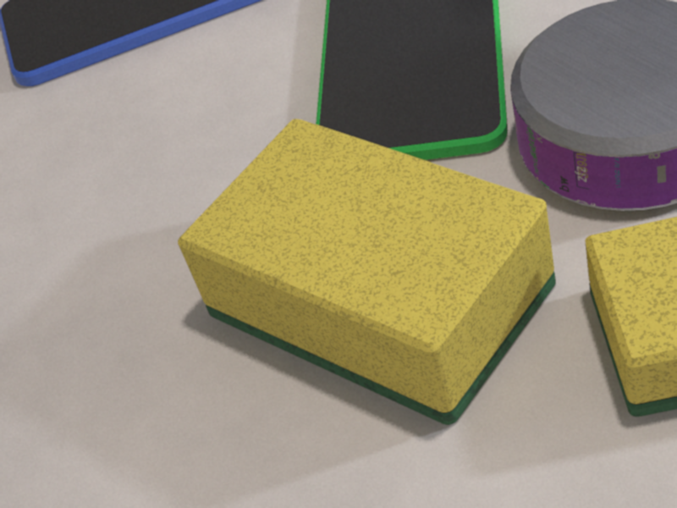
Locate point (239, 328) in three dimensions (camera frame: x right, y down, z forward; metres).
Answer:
(-0.035, 0.027, 0.438)

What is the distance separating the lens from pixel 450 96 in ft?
1.61

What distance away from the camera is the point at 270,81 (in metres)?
0.53

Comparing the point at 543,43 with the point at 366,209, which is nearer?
the point at 366,209

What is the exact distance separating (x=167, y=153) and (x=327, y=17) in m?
0.10

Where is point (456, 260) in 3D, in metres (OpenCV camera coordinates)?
(0.037, 0.002, 0.386)

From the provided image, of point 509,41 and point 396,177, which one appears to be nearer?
point 396,177

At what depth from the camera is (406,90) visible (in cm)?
49.8

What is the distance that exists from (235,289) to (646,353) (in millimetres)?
137

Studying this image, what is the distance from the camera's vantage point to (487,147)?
47.2 centimetres

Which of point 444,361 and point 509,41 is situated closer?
point 444,361

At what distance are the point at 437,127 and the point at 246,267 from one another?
0.12 m

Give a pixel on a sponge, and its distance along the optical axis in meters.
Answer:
(374, 265), 0.392 meters

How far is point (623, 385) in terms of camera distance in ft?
1.25

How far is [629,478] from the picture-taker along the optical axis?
367 millimetres

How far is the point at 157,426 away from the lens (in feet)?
1.37

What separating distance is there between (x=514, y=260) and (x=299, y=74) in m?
0.18

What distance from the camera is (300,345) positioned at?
1.366 ft
